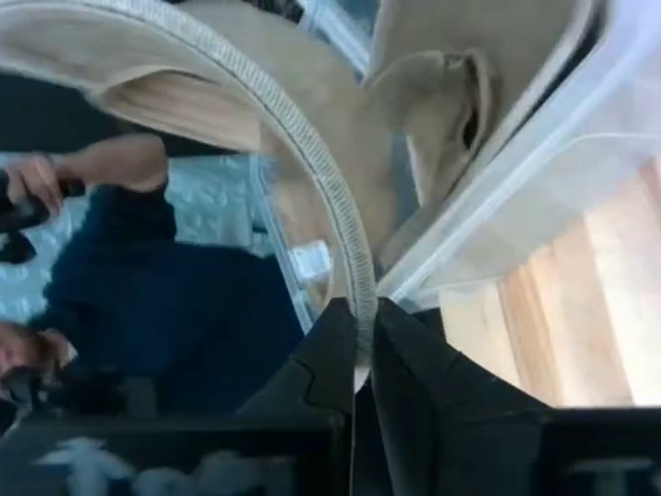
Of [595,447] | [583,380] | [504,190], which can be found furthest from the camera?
[583,380]

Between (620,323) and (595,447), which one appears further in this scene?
(620,323)

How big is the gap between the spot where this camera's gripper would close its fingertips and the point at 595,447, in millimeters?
76

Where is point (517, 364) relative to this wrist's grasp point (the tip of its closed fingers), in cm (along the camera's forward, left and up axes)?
(22.8, -13.1, -6.9)

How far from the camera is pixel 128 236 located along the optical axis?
93.5 cm

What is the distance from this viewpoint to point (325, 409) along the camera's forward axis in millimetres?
59

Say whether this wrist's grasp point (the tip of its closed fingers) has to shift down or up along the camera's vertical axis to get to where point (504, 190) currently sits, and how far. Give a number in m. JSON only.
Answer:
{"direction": "up", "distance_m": 0.041}

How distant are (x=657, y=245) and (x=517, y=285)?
9.7cm

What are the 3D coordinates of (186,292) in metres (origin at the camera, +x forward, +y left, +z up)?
(0.807, 0.261, -0.081)

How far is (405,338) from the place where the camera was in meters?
0.081

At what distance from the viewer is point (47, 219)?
603 millimetres

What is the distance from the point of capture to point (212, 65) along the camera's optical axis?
0.302 ft

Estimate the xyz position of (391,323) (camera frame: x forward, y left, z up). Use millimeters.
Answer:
(89, -12, -15)

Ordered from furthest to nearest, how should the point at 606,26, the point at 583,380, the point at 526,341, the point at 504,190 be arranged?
the point at 526,341 → the point at 583,380 → the point at 504,190 → the point at 606,26

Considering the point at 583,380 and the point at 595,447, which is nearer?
the point at 595,447

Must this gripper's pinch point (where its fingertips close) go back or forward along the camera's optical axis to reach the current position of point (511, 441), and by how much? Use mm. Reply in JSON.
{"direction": "back", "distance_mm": 69}

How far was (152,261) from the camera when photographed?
0.872 meters

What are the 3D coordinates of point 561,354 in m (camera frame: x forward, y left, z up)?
(0.308, -0.159, -0.074)

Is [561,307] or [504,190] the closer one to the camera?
[504,190]

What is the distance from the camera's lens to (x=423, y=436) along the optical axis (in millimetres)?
64

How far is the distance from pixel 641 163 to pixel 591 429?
0.945 ft

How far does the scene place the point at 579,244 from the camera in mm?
297

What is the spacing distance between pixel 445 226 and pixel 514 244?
0.421ft

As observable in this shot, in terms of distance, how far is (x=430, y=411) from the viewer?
0.061 metres

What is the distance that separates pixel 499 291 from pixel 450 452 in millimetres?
318

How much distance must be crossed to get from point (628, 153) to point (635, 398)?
0.481 ft

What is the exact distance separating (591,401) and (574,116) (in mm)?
223
